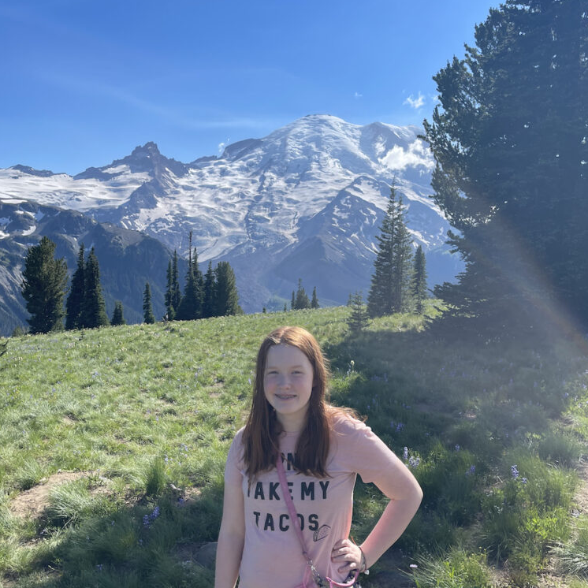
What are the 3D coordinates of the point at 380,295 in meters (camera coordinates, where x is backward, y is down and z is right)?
(-34.13, 0.10, 7.17)

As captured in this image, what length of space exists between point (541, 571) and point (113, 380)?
12.0 metres

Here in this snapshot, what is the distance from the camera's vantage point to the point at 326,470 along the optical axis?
2.91 meters

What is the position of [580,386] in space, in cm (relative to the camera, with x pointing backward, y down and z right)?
(-1067, 238, 737)

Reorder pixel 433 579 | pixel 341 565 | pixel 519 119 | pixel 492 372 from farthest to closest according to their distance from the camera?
pixel 519 119 → pixel 492 372 → pixel 433 579 → pixel 341 565

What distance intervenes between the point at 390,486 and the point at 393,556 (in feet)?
9.33

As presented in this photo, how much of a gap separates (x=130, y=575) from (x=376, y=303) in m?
29.4

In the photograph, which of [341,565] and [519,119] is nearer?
[341,565]

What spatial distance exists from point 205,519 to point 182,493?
91cm

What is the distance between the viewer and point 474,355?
14325mm

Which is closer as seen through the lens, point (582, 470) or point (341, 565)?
point (341, 565)

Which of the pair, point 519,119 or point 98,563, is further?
point 519,119

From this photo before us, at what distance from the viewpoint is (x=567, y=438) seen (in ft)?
24.4

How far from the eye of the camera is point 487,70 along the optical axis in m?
17.3

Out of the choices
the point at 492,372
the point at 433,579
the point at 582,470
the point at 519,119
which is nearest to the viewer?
the point at 433,579

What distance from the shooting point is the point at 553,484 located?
5.73 m

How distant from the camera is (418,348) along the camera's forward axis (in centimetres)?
1587

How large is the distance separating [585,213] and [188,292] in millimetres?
69113

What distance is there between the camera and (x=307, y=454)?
2.91m

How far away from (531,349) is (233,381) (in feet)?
34.1

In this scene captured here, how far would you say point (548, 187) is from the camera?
1564 centimetres

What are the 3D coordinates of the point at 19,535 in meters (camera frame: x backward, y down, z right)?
(-5.49, 3.25, -3.69)

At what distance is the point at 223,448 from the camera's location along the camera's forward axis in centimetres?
804
